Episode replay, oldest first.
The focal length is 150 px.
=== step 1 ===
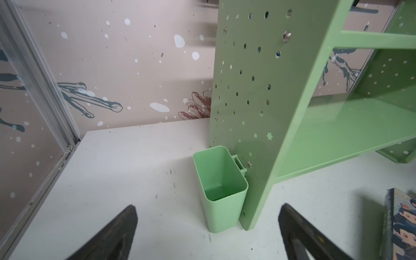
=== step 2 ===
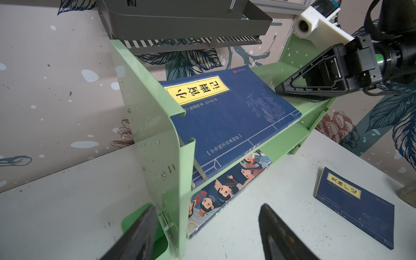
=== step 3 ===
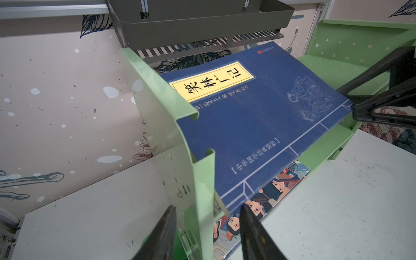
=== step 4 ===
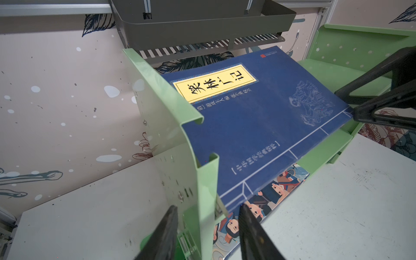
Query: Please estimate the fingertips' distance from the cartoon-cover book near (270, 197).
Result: around 20.3 cm
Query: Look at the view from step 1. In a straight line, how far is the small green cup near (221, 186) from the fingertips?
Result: around 22.2 cm
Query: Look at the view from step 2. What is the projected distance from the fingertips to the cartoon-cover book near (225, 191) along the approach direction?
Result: around 13.7 cm
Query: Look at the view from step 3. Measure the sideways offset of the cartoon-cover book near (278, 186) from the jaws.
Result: right: 13.1 cm
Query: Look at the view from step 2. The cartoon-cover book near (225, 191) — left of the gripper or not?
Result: no
